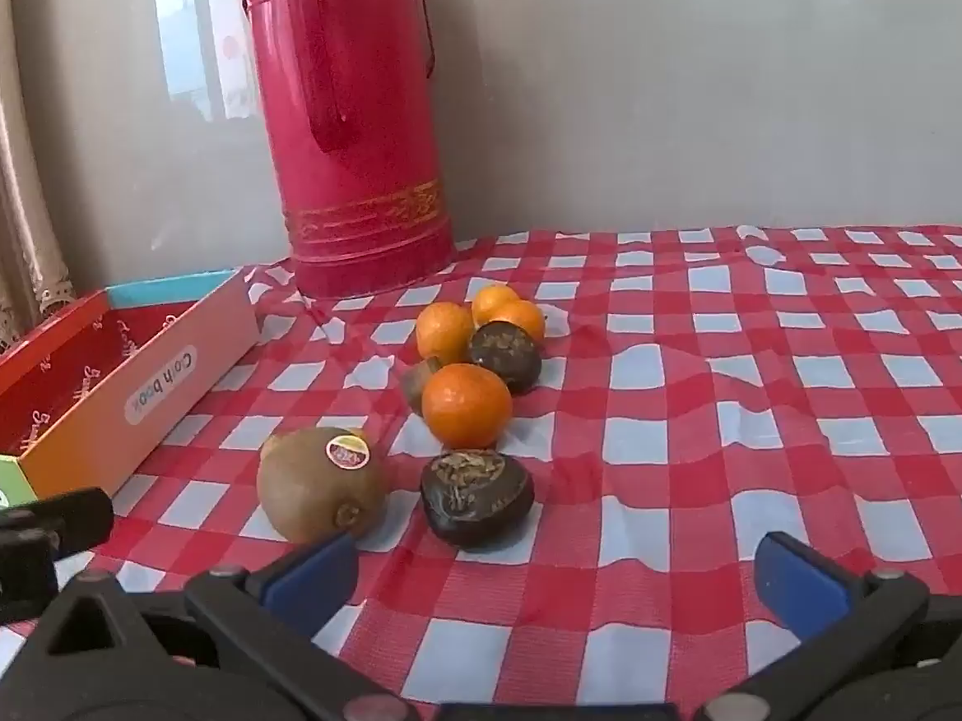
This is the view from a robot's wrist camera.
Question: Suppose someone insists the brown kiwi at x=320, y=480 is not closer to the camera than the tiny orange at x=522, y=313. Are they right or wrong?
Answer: wrong

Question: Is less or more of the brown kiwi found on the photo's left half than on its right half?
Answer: more

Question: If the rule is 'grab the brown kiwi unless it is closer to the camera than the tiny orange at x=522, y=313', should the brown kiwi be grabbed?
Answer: no

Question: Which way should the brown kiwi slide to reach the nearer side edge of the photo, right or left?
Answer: left

